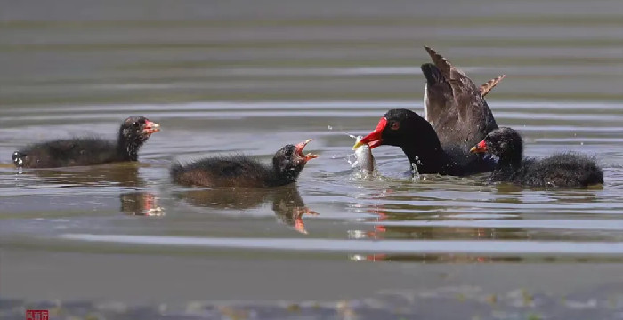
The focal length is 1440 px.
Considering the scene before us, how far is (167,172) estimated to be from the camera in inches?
457

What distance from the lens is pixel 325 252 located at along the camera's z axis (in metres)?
8.36

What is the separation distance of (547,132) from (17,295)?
23.0ft

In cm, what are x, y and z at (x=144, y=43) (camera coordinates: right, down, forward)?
(-249, -175, 2147)

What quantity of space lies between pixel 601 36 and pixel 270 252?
569 inches

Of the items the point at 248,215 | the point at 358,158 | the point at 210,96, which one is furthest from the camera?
the point at 210,96

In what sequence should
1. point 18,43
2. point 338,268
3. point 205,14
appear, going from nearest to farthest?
point 338,268 → point 18,43 → point 205,14

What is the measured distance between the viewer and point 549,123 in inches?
553

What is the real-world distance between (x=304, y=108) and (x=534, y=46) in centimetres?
671

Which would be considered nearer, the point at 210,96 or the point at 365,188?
the point at 365,188

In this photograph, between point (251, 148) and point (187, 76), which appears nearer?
point (251, 148)

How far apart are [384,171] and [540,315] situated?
478 cm

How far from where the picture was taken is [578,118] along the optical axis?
14.2m

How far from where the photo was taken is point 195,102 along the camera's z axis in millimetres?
15539

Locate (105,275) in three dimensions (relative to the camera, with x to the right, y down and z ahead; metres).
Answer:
(-1.13, 0.63, 7.87)

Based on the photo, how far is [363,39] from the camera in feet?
71.2

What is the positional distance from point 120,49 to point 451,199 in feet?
36.8

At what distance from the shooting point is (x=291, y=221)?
9375mm

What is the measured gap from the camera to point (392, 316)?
23.3 ft

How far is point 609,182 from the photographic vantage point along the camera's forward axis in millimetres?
10789

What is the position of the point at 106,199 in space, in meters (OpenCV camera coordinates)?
(-1.46, 0.28, 10.22)

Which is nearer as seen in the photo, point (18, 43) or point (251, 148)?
point (251, 148)

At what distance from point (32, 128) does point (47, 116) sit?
2.48 feet
